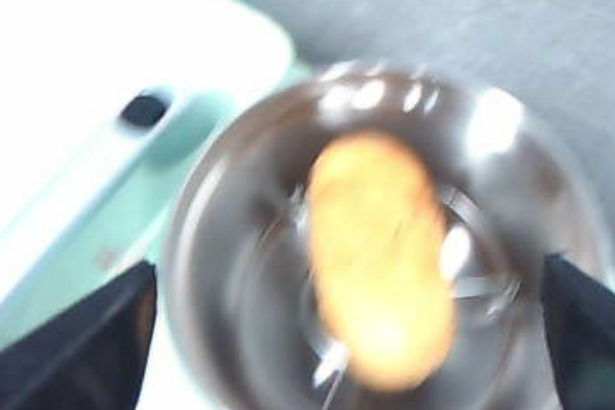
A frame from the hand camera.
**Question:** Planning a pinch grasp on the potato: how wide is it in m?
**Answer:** 0.045

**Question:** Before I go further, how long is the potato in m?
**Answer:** 0.093

